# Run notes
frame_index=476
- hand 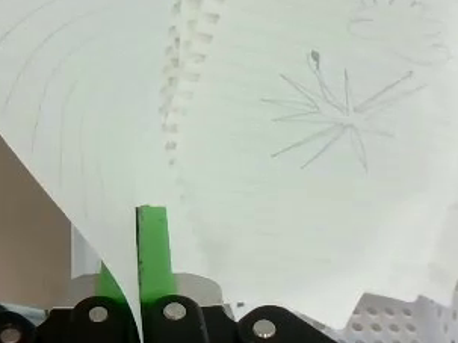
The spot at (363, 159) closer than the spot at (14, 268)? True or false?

True

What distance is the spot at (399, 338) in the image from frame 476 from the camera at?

30.0 cm or so.

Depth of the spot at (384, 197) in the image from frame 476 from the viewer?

24.7 cm or so.

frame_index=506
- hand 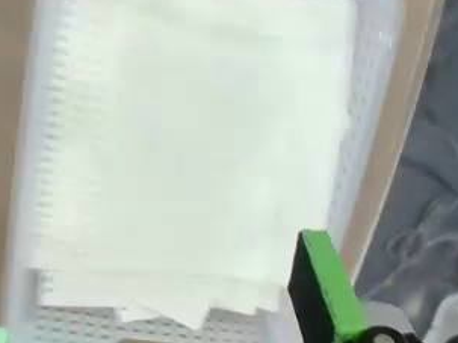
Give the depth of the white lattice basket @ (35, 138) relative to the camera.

It's about 32.4 cm away.

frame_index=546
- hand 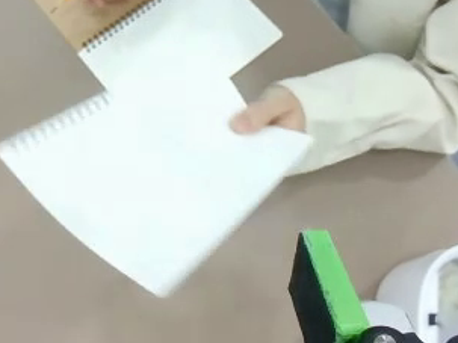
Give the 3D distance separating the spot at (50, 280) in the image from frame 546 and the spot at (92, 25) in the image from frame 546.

I get 30.9 cm.

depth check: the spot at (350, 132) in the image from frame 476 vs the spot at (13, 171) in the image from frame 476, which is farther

The spot at (13, 171) in the image from frame 476 is further away.

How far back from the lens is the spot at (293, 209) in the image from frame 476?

Somewhere near 24.8 cm.

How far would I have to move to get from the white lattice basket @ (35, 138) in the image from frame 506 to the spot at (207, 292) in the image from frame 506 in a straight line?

Around 17.9 cm.

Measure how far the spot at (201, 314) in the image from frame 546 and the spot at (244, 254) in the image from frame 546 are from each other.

7.8 cm

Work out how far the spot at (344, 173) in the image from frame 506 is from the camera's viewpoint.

36.2 cm.

